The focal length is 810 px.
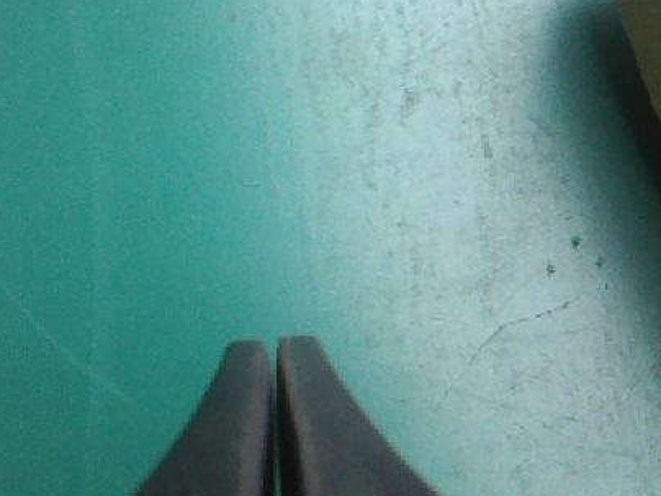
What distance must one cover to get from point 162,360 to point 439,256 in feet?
0.354

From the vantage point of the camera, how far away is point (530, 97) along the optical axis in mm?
307

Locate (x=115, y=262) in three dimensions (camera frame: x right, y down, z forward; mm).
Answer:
(-81, 6, 301)

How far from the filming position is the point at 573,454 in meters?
0.289

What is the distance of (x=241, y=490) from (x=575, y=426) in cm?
23.2

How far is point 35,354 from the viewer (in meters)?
0.297

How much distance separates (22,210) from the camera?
11.99 inches

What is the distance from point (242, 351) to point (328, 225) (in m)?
0.192

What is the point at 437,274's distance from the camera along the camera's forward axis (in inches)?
11.75

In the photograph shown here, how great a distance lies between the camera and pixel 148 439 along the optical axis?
0.958 ft

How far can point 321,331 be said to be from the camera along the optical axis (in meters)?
0.296

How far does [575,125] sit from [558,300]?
65 millimetres

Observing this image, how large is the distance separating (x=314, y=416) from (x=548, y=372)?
0.705 feet

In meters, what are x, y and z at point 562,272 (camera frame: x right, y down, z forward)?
(0.081, 0.008, 0.298)

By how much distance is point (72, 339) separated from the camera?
297mm

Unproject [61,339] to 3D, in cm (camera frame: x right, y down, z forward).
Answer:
(-10.0, 3.4, 29.7)

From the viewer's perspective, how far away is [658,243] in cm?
29.8

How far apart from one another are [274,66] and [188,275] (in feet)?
0.288
